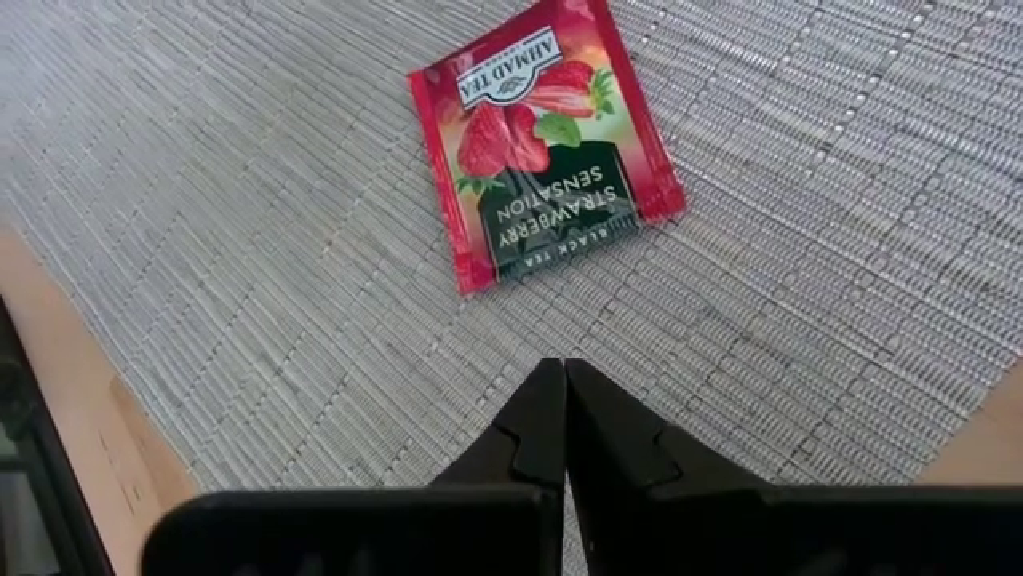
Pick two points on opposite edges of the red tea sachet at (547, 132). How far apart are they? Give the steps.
Actual size ≈ 6.5 cm
Edge pixels: (435, 179), (642, 94)
Size in the image = √((642 - 435)² + (179 - 94)²) = 224 px
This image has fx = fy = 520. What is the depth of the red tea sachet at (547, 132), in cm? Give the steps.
Depth = focal length × actual size / size in the image = 520 × 6.5 / 224 = 15.1 cm
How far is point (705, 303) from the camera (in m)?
0.125
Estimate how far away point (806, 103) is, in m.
0.122
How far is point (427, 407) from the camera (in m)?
0.153
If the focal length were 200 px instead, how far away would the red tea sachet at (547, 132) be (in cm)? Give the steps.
Depth = focal length × actual size / size in the image = 200 × 6.5 / 224 = 5.8 cm
